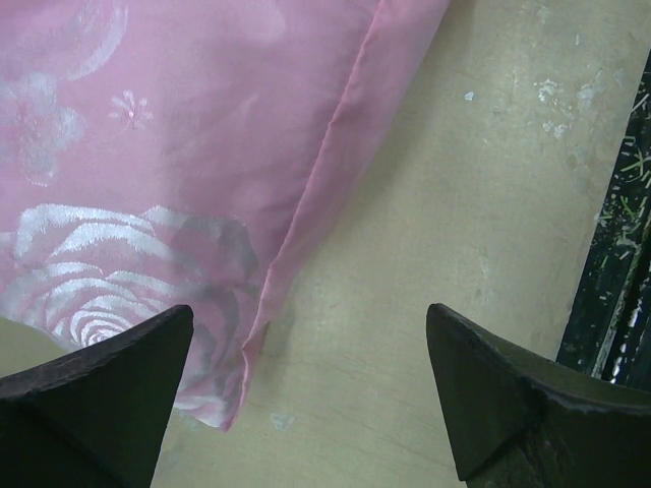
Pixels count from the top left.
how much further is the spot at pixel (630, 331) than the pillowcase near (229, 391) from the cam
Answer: approx. 0.041 m
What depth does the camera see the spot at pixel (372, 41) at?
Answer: approx. 0.160 m
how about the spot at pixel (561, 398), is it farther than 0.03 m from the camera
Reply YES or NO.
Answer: YES
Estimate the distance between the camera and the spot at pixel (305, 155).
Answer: approx. 0.170 m
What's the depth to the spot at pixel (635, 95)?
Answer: approx. 0.234 m
